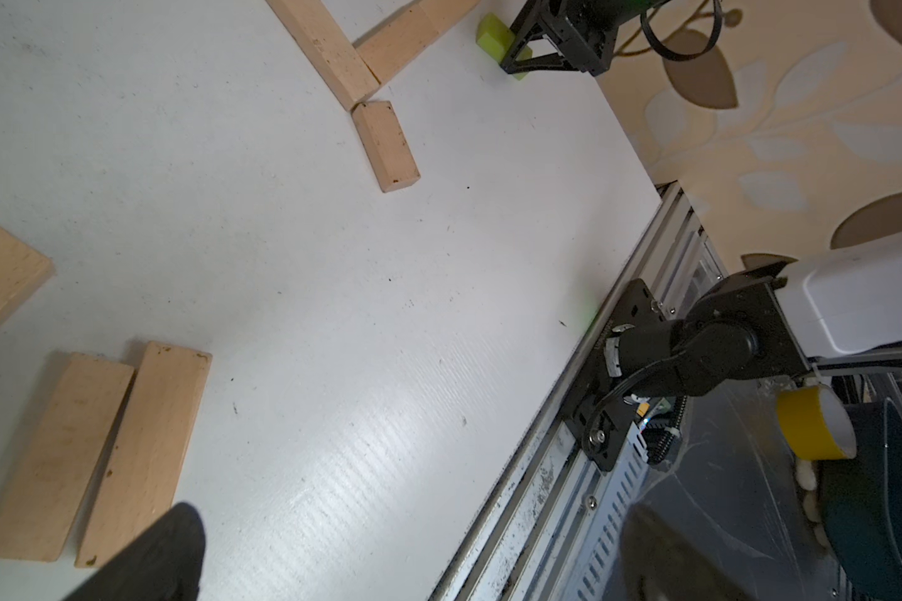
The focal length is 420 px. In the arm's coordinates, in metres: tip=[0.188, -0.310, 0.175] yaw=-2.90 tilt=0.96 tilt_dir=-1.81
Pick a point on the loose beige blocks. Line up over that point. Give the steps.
Loose beige blocks: pixel (92, 451)
Spot straight below the gripper: (246, 482)
Gap right in the image ~ -0.067 m
Gap up in the image ~ 0.014 m
Image right, in the arm's axes = (cos(yaw), sin(yaw)) = (cos(-2.90), sin(-2.90)) = (-0.971, -0.239)
Image up, in the arm's axes = (-sin(yaw), cos(yaw)) = (0.239, -0.971)
Move = gap right * image right + gap up * image up = -0.067 * (-0.971, -0.239) + 0.014 * (0.239, -0.971) = (0.068, 0.002) m
Goal = tip + move = (0.188, -0.310) + (0.068, 0.002) = (0.256, -0.308) m
Distance to move = sqrt(0.068**2 + 0.002**2) = 0.068 m
Lined up already (within 0.02 m)? 0.068 >= 0.02, so no
